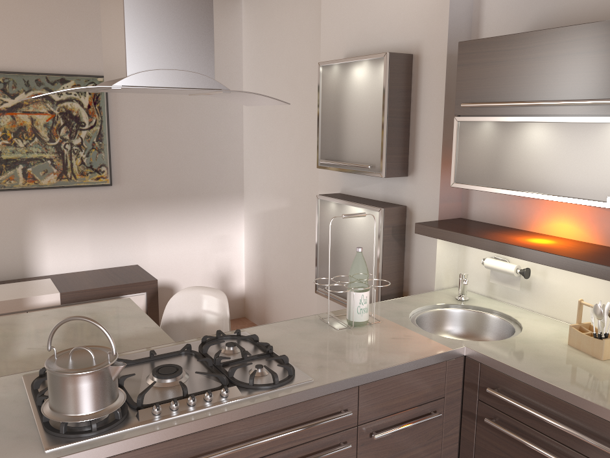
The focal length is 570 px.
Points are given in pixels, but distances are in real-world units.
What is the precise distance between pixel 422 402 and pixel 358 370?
0.32 metres

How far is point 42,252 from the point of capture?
4.13 meters

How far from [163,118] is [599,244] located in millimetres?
3264

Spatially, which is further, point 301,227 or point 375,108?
point 301,227

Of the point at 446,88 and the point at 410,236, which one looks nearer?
the point at 446,88

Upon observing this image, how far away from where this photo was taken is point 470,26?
2.68m

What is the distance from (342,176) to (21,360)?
1.94m

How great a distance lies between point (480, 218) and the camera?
9.01ft

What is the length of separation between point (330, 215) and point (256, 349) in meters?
1.34

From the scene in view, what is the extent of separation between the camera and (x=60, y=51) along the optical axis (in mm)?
3977

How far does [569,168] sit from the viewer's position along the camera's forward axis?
6.55ft

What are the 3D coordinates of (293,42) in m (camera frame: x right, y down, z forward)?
(-0.08, -1.31, 4.02)

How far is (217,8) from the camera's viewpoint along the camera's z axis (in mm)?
4522

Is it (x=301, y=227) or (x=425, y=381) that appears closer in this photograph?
(x=425, y=381)

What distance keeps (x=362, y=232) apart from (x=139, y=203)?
214cm

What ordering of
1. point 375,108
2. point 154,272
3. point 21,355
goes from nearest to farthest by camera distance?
point 21,355
point 375,108
point 154,272

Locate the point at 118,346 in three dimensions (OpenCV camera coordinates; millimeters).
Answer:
(-805, 506, 2480)

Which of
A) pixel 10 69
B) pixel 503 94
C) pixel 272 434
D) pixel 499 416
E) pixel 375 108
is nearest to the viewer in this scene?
pixel 272 434

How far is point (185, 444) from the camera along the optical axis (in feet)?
5.21

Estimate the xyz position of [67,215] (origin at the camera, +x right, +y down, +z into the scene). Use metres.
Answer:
(-1.73, -0.10, 4.18)

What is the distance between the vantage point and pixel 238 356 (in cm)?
201

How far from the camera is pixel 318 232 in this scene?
3390 millimetres

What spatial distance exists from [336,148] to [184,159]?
71.7 inches
